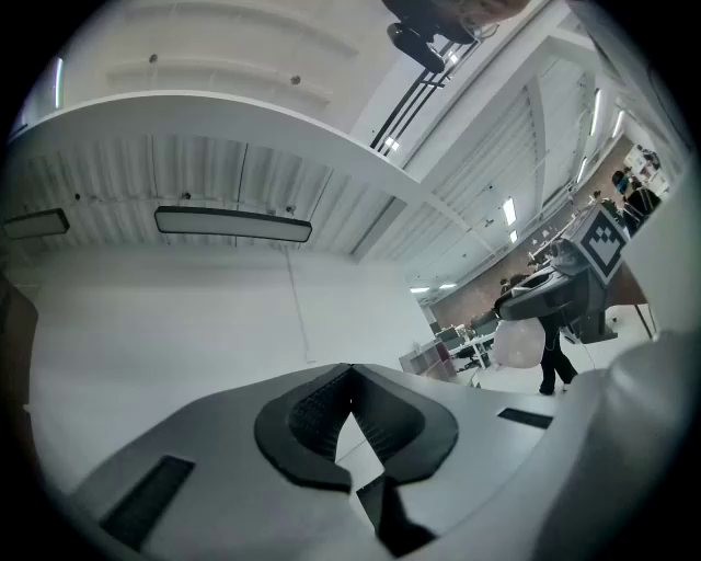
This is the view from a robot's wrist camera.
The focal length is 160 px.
The spot at column 239, row 197 is at a depth of 1.2 m.
distance from the spot at column 198, row 276 to the spot at column 460, row 163 is roughly 3.1 m
Measured in 3D, the distance from the spot at column 420, row 169 to the spot at column 278, row 336 is 2.1 m.
